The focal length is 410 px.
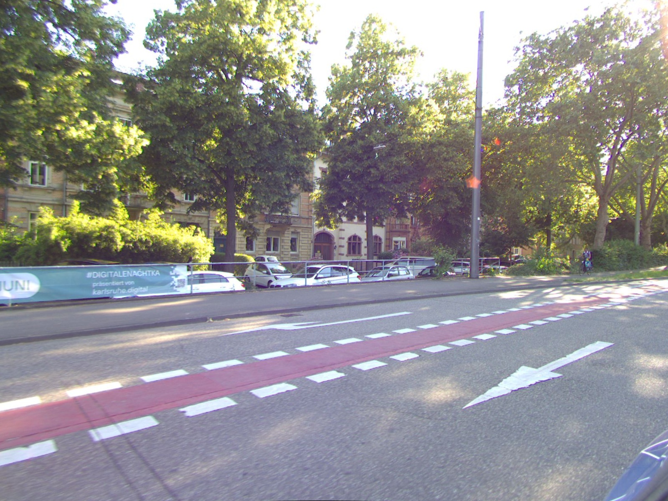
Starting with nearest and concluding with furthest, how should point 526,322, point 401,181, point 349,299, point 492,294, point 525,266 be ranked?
point 526,322
point 349,299
point 492,294
point 525,266
point 401,181

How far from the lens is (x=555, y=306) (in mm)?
11145

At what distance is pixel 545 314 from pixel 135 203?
2837 centimetres

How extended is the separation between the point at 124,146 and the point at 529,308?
1253cm

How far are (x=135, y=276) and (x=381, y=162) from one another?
18.1 metres

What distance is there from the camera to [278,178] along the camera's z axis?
1898cm

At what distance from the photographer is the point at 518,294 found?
13666mm

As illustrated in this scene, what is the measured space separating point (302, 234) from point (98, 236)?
70.7 ft

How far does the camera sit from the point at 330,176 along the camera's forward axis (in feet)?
88.4

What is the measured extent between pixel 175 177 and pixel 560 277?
18367 millimetres

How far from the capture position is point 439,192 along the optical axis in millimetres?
27807

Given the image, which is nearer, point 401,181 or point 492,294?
point 492,294

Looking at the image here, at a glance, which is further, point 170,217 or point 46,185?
point 170,217

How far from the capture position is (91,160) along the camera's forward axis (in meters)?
14.0

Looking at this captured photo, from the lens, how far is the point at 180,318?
8.14 m

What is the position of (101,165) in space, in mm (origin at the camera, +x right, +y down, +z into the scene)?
(-7154, -2533, 12517)

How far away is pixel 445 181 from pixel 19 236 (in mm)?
25248

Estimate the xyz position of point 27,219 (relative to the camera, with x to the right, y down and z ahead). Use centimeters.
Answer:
(-1964, -191, 2592)

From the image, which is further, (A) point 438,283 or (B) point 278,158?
(B) point 278,158

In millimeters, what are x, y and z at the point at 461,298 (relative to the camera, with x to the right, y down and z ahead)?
(3802, 1372, 12477)

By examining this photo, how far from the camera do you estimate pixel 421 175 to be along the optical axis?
28.1m

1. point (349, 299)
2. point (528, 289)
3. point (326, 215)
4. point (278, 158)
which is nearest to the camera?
point (349, 299)

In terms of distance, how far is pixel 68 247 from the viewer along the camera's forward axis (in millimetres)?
21345
